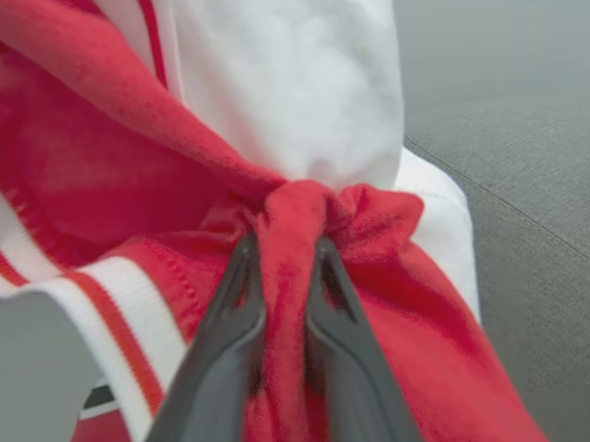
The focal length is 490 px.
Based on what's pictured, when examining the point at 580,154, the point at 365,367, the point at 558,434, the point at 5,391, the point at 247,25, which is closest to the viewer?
the point at 365,367

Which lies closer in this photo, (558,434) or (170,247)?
(170,247)

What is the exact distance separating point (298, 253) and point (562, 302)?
0.346 meters

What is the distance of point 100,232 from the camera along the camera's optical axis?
10.1 centimetres

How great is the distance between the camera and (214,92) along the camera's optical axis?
90mm

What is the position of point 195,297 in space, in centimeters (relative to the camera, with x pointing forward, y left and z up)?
(8.8, 1.8, -1.4)

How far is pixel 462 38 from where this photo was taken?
0.866 m

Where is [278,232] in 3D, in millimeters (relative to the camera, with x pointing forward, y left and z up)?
(86, 3, -2)

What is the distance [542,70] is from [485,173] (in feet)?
2.550

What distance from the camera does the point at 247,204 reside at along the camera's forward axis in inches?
3.66

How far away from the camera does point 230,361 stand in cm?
6.8

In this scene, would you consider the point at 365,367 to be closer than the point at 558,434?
Yes

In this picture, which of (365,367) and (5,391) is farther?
(5,391)

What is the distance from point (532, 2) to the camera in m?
0.917

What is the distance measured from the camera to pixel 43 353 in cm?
57.9

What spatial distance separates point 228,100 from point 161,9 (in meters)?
0.020

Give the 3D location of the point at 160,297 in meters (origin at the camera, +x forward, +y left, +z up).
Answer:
(0.085, 0.023, -0.013)

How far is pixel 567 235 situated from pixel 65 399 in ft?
1.723

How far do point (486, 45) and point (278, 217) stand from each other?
0.954 meters

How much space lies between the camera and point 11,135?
0.301ft

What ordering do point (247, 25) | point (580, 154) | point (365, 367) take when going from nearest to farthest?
point (365, 367)
point (247, 25)
point (580, 154)

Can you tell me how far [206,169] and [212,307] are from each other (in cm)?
3.0

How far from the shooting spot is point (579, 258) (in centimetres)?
37.1
